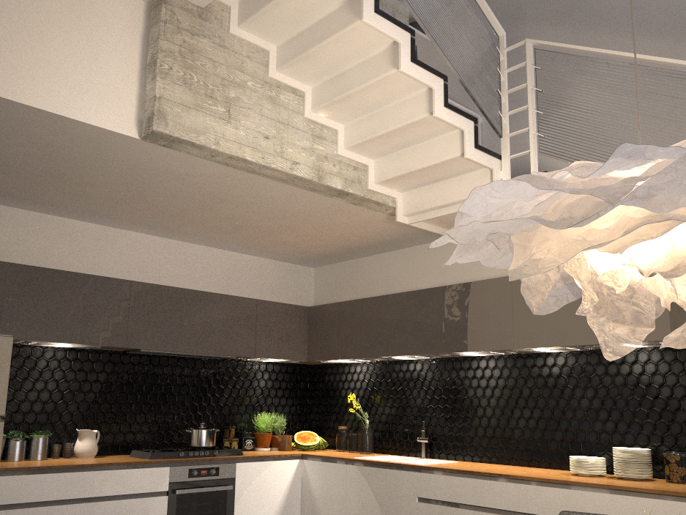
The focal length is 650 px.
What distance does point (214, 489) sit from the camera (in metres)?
4.92

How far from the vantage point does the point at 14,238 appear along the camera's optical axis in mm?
4827

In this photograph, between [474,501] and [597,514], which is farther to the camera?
[474,501]

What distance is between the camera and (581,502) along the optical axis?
3740mm

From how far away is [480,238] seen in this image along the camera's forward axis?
1808 mm

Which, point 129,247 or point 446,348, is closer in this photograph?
point 446,348

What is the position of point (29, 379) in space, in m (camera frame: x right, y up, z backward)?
(-2.31, -0.90, -4.72)

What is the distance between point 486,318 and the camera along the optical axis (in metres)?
4.74

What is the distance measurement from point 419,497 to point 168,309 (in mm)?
2431

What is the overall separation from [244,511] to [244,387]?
122cm

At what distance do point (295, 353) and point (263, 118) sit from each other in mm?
2700

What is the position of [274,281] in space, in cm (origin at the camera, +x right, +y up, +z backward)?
(-68, -24, -645)

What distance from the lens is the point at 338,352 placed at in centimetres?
583

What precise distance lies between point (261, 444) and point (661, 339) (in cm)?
353

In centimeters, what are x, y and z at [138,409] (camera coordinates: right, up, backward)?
(-168, -124, -525)

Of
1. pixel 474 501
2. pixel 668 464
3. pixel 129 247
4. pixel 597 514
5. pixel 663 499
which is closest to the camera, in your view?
pixel 597 514

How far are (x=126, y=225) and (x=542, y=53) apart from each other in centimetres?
341

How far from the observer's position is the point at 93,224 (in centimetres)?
526

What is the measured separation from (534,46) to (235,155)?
2839 millimetres

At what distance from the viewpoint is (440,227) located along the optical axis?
4998 mm

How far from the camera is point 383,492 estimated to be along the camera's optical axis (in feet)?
15.9

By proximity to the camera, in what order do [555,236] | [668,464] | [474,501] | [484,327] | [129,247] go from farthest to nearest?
[129,247]
[484,327]
[474,501]
[668,464]
[555,236]

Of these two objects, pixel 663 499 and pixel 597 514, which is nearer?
pixel 597 514
